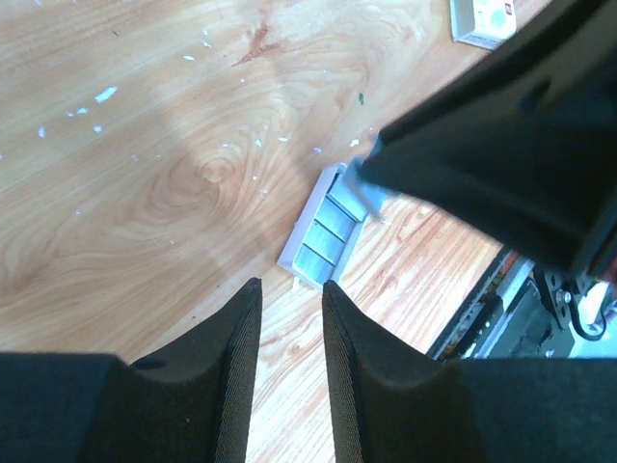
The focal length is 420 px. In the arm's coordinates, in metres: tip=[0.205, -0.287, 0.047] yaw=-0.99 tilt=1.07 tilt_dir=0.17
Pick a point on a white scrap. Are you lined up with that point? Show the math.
White scrap: at (110, 91)
Going straight down, the gripper lands at: (236, 282)
Gap right in the image ≈ -0.056 m
Gap up in the image ≈ 0.071 m
Image right, in the arm's axes = (cos(yaw), sin(yaw)) = (cos(-0.99), sin(-0.99)) = (0.549, -0.836)
Image up, in the arm's axes = (-sin(yaw), cos(yaw)) = (0.836, 0.549)
Move = gap right × image right + gap up × image up = -0.056 × (0.549, -0.836) + 0.071 × (0.836, 0.549) = (0.029, 0.086) m
Target = tip + move = (0.205, -0.287) + (0.029, 0.086) = (0.234, -0.201) m
Length of the move = √(0.029² + 0.086²) = 0.091 m
Lined up (within 0.02 m)? 0.091 ≥ 0.02, so no
